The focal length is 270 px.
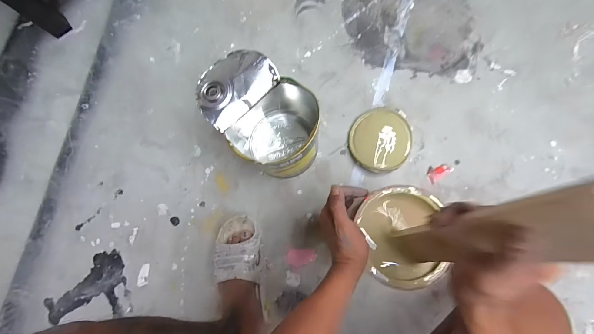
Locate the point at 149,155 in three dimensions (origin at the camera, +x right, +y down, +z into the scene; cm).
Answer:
(-37.0, -2.8, 68.6)

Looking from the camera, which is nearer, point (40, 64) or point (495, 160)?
point (495, 160)

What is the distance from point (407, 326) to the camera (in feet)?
2.017

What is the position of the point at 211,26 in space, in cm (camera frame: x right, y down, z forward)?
(-23.1, -37.9, 73.5)

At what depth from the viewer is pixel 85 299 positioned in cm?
65.3

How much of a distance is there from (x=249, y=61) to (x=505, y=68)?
621 mm

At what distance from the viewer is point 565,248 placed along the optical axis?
189 millimetres

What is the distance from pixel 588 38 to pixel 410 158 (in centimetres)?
53.0

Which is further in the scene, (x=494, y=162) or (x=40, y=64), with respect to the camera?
(x=40, y=64)

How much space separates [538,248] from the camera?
7.89 inches

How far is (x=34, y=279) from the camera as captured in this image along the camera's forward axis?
655 mm

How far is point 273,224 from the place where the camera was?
0.653 metres

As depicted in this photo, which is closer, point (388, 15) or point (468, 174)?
point (468, 174)

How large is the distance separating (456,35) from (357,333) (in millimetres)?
755

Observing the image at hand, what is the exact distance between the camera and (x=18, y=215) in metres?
0.678

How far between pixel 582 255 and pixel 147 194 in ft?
2.467

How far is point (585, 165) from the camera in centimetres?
63.8

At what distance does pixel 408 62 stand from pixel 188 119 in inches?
22.65

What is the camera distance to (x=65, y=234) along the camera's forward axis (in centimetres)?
66.6

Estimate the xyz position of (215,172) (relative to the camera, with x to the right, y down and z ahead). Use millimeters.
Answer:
(-203, 12, 679)

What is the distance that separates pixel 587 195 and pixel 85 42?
102.0 centimetres
